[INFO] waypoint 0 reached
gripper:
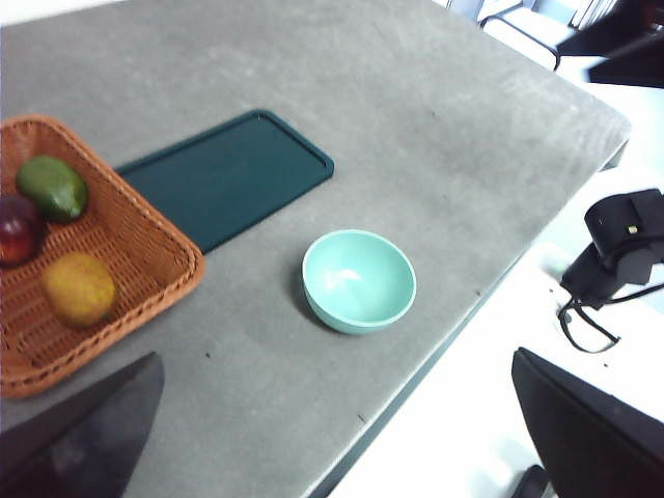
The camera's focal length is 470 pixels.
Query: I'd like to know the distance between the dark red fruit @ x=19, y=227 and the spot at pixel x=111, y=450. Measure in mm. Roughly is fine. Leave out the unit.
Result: 420
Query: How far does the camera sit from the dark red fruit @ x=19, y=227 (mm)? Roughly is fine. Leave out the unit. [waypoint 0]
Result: 434
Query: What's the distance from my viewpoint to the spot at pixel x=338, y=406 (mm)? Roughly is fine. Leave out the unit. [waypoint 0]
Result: 450
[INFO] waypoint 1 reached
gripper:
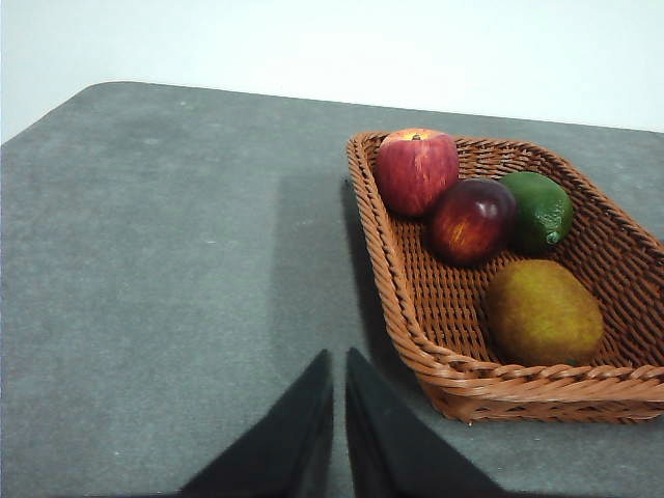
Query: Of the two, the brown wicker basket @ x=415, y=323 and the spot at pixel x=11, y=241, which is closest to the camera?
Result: brown wicker basket @ x=415, y=323
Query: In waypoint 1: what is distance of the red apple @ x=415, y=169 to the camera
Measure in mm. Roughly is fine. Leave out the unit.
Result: 364
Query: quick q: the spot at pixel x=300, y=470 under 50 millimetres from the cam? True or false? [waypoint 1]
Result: false
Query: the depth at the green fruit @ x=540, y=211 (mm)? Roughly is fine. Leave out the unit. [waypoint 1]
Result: 348
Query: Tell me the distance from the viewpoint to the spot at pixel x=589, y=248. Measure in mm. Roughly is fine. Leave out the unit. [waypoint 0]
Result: 559
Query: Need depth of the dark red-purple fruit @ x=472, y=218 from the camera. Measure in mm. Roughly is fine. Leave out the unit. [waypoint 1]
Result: 324
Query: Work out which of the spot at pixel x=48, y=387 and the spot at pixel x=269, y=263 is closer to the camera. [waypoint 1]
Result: spot at pixel x=48, y=387
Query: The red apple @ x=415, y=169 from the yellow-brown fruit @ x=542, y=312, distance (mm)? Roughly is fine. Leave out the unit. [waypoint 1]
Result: 156
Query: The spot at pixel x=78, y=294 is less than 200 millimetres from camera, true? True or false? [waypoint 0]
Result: false
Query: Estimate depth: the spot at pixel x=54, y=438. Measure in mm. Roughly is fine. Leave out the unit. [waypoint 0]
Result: 82
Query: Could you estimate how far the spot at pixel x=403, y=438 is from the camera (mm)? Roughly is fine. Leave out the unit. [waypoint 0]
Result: 443
